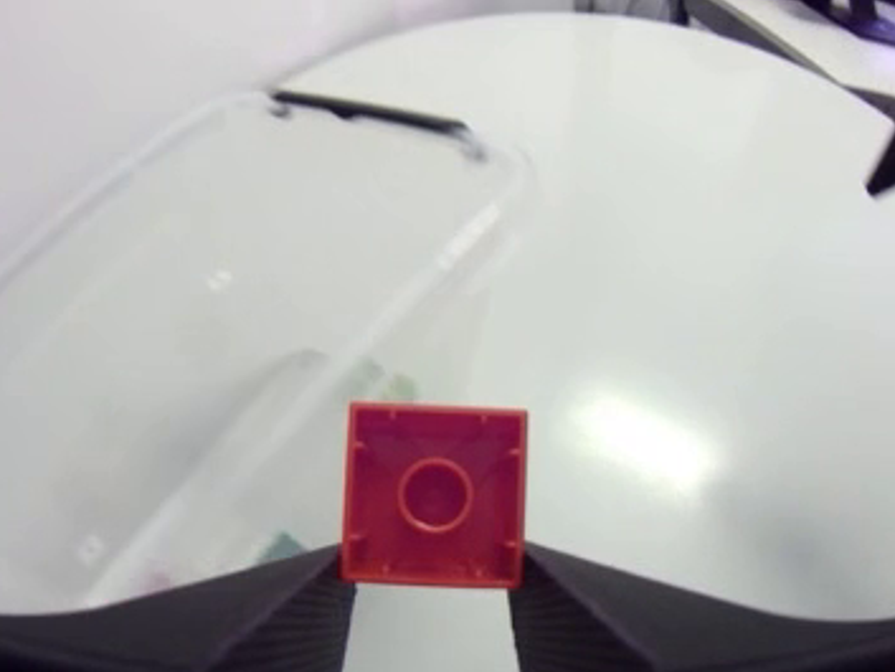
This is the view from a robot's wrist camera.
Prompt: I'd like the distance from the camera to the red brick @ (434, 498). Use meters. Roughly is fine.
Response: ~0.10 meters.

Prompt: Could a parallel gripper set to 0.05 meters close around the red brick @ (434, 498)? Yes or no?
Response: Yes.

